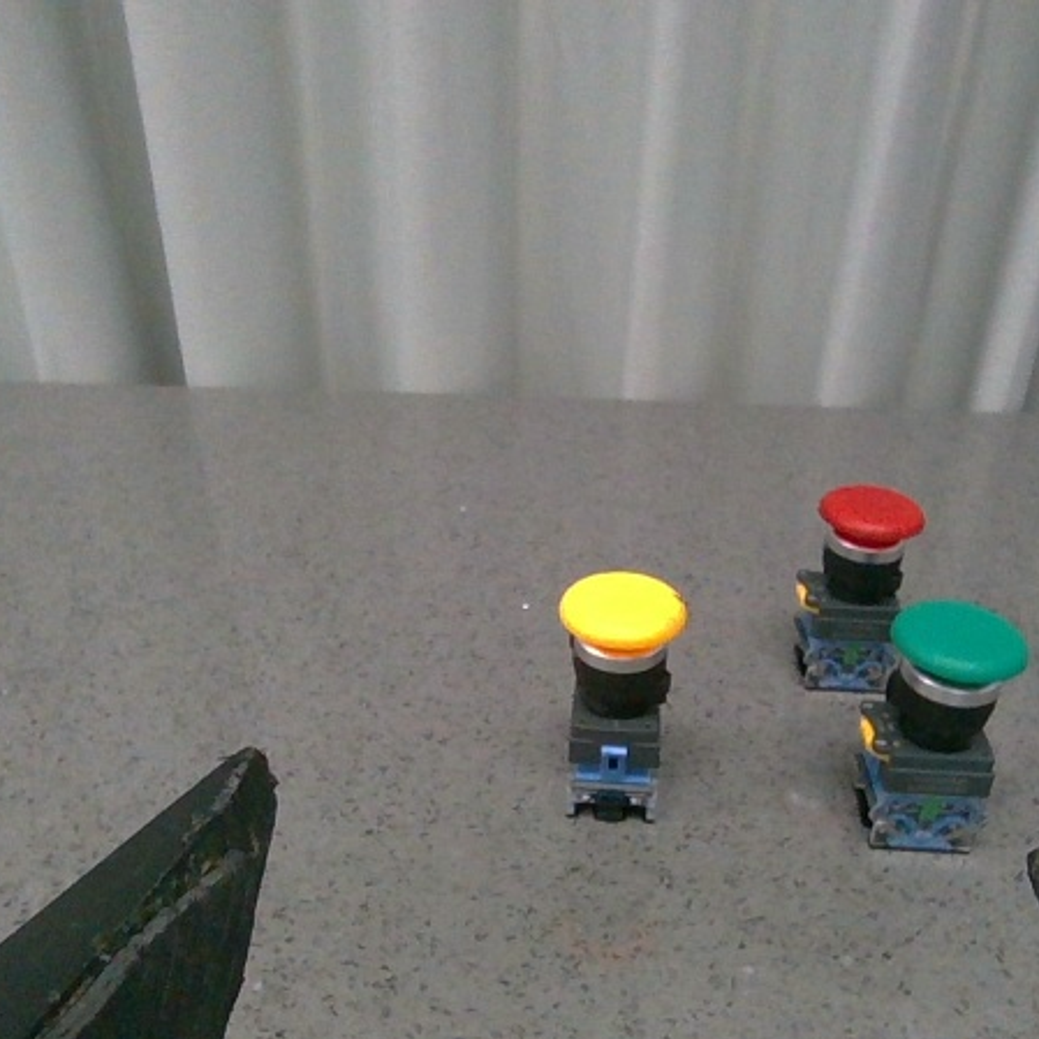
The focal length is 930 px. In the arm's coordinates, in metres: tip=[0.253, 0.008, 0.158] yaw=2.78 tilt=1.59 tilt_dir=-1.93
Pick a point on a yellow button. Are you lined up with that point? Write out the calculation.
Yellow button: pixel (616, 612)
Spot straight below the gripper: below the image
Offset right in the image ≈ 0.010 m
Offset up in the image ≈ 0.161 m
Image right, in the arm's axes = (cos(yaw), sin(yaw)) = (cos(2.78), sin(2.78)) = (-0.935, 0.354)
Image up, in the arm's axes = (-sin(yaw), cos(yaw)) = (-0.354, -0.935)
Move = offset right · image right + offset up · image up = 0.010 · (-0.935, 0.354) + 0.161 · (-0.354, -0.935) = (-0.066, -0.147) m
Target = tip + move = (0.253, 0.008) + (-0.066, -0.147) = (0.187, -0.139) m
Distance to move = √((-0.066)² + (-0.147)²) = 0.161 m
Lined up (within 0.02 m)? 0.161 ≥ 0.02, so no
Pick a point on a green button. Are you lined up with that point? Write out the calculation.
Green button: pixel (956, 642)
Spot straight below the gripper: below the image
Offset right in the image ≈ 0.107 m
Offset up in the image ≈ 0.143 m
Image right, in the arm's axes = (cos(yaw), sin(yaw)) = (cos(2.78), sin(2.78)) = (-0.935, 0.354)
Image up, in the arm's axes = (-sin(yaw), cos(yaw)) = (-0.354, -0.935)
Move = offset right · image right + offset up · image up = 0.107 · (-0.935, 0.354) + 0.143 · (-0.354, -0.935) = (-0.151, -0.096) m
Target = tip + move = (0.253, 0.008) + (-0.151, -0.096) = (0.102, -0.088) m
Distance to move = √((-0.151)² + (-0.096)²) = 0.179 m
Lined up (within 0.02 m)? 0.179 ≥ 0.02, so no
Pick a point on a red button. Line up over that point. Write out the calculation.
Red button: pixel (868, 514)
Spot straight below the gripper: below the image
Offset right in the image ≈ 0.106 m
Offset up in the image ≈ 0.227 m
Image right, in the arm's axes = (cos(yaw), sin(yaw)) = (cos(2.78), sin(2.78)) = (-0.935, 0.354)
Image up, in the arm's axes = (-sin(yaw), cos(yaw)) = (-0.354, -0.935)
Move = offset right · image right + offset up · image up = 0.106 · (-0.935, 0.354) + 0.227 · (-0.354, -0.935) = (-0.179, -0.175) m
Target = tip + move = (0.253, 0.008) + (-0.179, -0.175) = (0.074, -0.167) m
Distance to move = √((-0.179)² + (-0.175)²) = 0.250 m
Lined up to begin with (within 0.02 m)? 0.250 ≥ 0.02, so no
